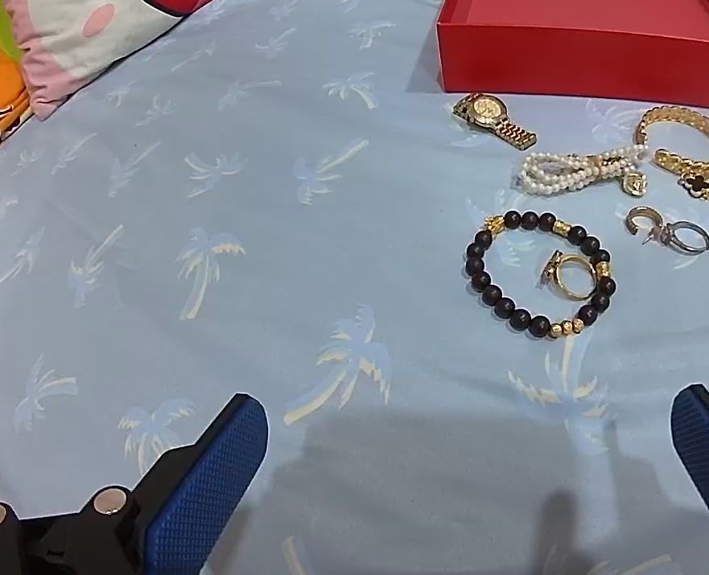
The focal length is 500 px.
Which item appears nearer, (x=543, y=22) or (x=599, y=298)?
(x=599, y=298)

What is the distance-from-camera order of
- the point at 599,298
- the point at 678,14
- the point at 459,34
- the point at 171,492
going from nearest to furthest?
the point at 171,492, the point at 599,298, the point at 459,34, the point at 678,14

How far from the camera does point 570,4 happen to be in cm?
34.7

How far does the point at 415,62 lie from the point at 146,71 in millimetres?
285

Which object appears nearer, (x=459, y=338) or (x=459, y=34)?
(x=459, y=338)

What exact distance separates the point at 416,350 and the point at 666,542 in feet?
0.385

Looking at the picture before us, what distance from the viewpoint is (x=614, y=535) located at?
0.426ft

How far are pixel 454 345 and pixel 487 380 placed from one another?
0.020 meters

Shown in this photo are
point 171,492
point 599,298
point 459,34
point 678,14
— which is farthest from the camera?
point 678,14

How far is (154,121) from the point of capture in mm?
362

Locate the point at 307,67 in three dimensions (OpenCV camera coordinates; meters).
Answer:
(-0.042, -0.168, 0.357)

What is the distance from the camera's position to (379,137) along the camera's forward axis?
0.914 ft

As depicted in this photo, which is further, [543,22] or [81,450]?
[543,22]

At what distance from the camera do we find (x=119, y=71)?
46.2 cm

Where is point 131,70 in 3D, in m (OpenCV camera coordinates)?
(-0.248, -0.218, 0.453)

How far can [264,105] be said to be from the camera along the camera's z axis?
13.04 inches

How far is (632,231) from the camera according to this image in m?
0.198

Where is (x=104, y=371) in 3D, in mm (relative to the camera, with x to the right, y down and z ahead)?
(-126, 42, 222)

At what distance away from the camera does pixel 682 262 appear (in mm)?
181

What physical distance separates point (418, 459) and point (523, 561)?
0.167ft

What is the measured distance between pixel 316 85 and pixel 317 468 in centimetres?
26.4

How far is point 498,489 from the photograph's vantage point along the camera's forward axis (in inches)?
5.95

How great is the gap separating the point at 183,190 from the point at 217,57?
19.1cm
